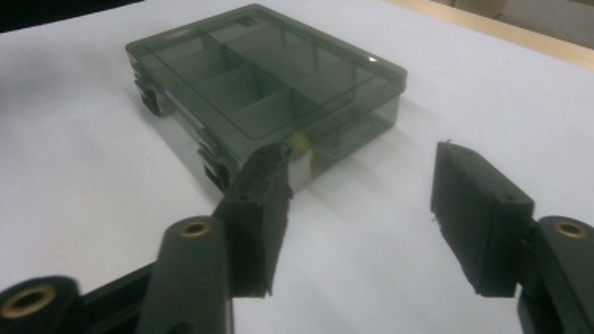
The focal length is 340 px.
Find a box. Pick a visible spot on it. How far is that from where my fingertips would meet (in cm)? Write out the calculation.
Where the fingertips would meet: at (358, 166), depth ~ 11.2 cm
Box: at (264, 82), depth ~ 26.4 cm
Forward = object depth - fingertip depth = 26.4 - 11.2 = 15.2 cm
Right of the fingertips ~ -6.1 cm
Down from the fingertips ~ -5.6 cm
Total distance = sqrt(forward**2 + right**2 + down**2) = sqrt(15.2**2 + (-6.1)**2 + (-5.6)**2) = 17.3 cm
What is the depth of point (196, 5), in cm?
47.8
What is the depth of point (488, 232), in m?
0.071
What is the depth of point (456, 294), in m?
0.171
